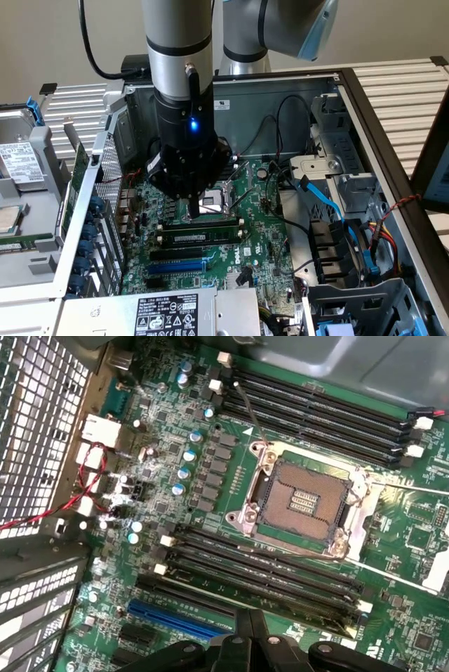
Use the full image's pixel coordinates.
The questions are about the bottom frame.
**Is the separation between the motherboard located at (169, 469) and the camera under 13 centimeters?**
nope

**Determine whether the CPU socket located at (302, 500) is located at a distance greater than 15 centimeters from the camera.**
yep

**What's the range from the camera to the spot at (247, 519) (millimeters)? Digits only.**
216

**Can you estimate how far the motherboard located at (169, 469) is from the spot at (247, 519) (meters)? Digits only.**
0.071

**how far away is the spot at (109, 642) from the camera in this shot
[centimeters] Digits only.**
22.5

